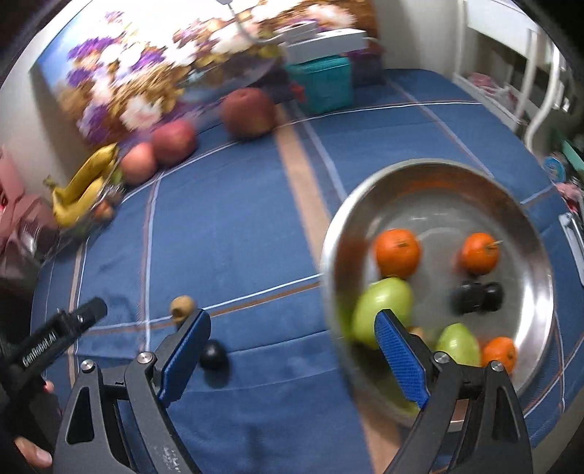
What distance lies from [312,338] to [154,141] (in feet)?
1.148

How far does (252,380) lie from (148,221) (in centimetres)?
24.1

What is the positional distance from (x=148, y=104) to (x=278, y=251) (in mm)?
344

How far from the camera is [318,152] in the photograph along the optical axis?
23.7 cm

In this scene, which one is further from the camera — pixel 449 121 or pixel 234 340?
pixel 449 121

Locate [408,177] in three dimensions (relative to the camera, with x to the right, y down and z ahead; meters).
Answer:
(0.108, -0.067, 0.177)

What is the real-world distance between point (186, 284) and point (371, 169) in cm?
22.4

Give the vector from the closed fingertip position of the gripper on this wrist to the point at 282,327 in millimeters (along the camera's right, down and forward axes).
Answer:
(-8, 25, 42)

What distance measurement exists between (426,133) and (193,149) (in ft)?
1.113

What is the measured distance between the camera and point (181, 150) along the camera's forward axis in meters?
0.282

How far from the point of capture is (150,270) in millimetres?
225

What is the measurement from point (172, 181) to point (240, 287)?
0.206 metres

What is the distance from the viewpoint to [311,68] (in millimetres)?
215

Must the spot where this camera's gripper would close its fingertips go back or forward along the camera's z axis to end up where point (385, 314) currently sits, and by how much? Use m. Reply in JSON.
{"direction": "back", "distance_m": 0.028}

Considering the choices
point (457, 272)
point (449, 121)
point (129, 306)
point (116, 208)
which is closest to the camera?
point (457, 272)

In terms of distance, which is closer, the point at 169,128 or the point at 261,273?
the point at 261,273

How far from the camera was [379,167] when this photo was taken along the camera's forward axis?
21.3 centimetres

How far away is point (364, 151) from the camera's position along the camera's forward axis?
0.227 meters

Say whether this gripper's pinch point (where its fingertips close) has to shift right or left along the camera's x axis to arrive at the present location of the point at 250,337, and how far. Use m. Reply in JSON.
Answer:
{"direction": "left", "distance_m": 0.034}

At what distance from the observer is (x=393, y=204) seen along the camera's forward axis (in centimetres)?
18.5

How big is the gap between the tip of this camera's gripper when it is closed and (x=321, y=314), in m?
0.048

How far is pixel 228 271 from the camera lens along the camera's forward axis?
7.93 inches

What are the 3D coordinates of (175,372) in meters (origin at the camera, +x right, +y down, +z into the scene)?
(-0.042, 0.045, 0.065)

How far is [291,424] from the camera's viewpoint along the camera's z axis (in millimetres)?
135

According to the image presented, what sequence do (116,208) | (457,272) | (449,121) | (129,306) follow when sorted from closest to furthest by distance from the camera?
(457,272) < (129,306) < (449,121) < (116,208)

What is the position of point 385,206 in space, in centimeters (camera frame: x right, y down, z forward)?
(8.4, -3.9, 18.3)

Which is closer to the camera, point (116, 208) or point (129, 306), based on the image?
point (129, 306)
